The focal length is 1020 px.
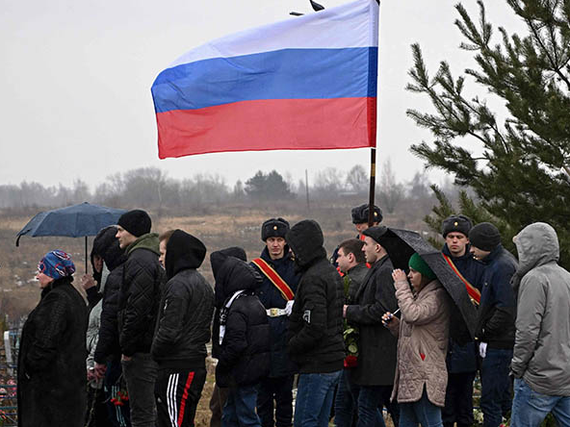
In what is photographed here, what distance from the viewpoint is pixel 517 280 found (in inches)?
282

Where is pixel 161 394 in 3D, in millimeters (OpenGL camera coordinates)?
(-821, -1206, -6745)

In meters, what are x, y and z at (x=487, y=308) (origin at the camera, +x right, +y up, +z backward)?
(1.53, -0.72, -7.65)

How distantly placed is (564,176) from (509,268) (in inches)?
160

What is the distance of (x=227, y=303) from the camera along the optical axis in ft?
26.3

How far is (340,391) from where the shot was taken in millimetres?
8262

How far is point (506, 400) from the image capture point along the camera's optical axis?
8357 millimetres

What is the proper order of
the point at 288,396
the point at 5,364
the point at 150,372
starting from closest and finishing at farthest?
the point at 150,372 → the point at 288,396 → the point at 5,364

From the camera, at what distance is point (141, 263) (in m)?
7.00

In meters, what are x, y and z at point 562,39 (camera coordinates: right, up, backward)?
(3.09, 1.93, -11.27)

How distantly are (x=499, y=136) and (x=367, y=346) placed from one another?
5.04m

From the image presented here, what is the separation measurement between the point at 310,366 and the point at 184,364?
0.87 metres

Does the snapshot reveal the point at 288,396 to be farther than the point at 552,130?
No

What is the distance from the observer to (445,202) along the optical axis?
40.8 ft

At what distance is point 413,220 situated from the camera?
65.1 meters

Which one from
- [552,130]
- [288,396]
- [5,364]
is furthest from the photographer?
[5,364]

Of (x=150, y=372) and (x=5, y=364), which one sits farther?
(x=5, y=364)

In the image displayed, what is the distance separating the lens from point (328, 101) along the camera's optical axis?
362 inches

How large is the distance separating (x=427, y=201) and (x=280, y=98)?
70.8m

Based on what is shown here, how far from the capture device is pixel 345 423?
829cm

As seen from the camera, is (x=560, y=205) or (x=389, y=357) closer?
(x=389, y=357)

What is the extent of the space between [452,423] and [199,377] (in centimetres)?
318

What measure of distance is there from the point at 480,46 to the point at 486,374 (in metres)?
5.18
